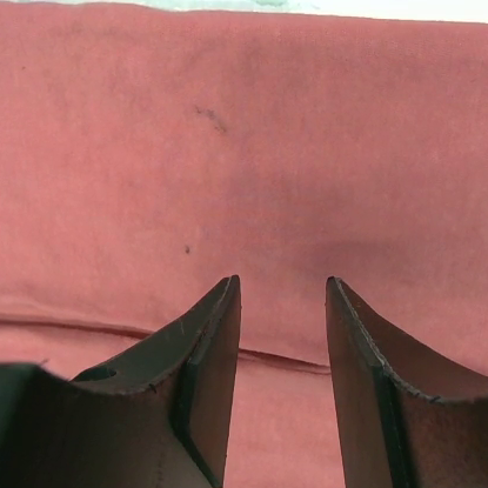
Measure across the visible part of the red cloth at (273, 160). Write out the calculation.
True span ≈ 13.4 cm
Edges: (264, 351), (280, 14)
Apparent span = √((280 - 264)² + (351 - 14)²) = 337 px
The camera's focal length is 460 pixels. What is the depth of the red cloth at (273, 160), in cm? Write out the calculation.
Depth = focal length × true span / apparent span = 460 × 13.4 / 337 = 18.3 cm
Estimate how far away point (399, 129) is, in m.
0.16
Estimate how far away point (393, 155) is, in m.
0.17
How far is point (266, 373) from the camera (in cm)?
20.6
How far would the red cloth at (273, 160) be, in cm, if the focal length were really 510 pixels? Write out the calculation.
Depth = focal length × true span / apparent span = 510 × 13.4 / 337 = 20.3 cm
